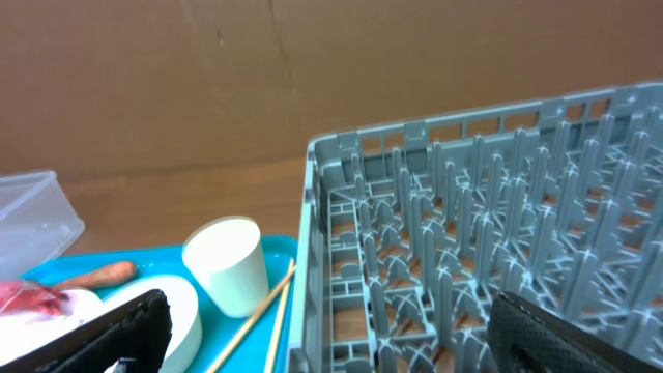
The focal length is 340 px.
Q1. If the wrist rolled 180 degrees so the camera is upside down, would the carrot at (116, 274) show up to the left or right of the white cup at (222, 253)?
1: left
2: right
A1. 2

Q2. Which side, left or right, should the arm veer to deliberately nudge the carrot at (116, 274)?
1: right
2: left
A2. 2

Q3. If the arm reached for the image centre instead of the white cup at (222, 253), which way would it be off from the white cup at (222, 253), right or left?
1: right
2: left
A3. 1

